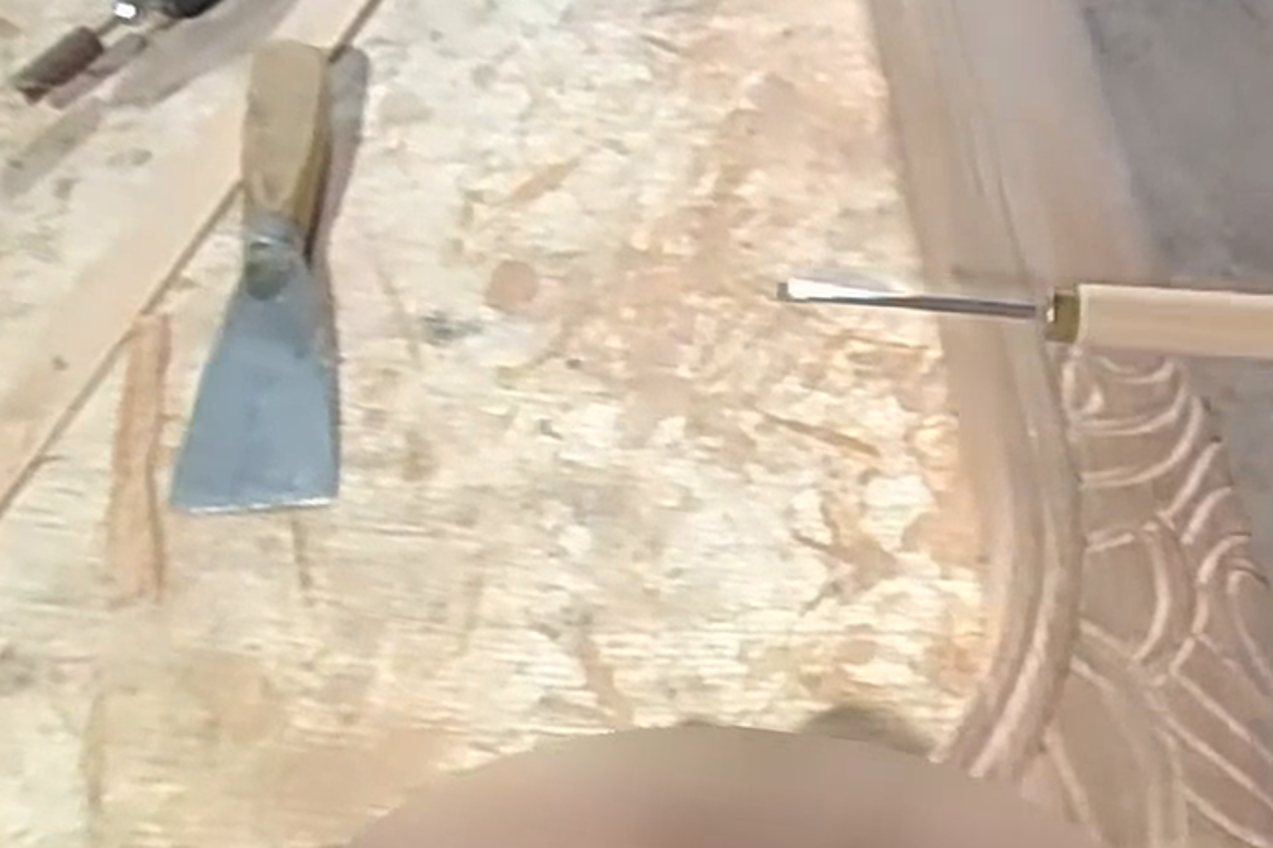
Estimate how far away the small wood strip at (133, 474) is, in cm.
41.0
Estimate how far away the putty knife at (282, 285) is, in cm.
43.3
